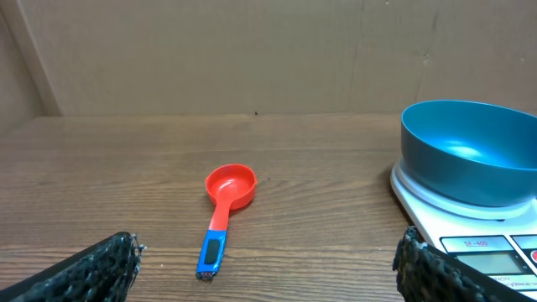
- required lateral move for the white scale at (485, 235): right
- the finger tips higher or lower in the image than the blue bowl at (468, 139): lower
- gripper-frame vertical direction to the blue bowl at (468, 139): down
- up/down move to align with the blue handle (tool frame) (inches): 6 down
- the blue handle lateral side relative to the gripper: left
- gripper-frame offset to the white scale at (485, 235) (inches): 9 right, then 5 down, then 6 forward
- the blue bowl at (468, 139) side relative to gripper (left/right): right
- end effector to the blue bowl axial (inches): 11
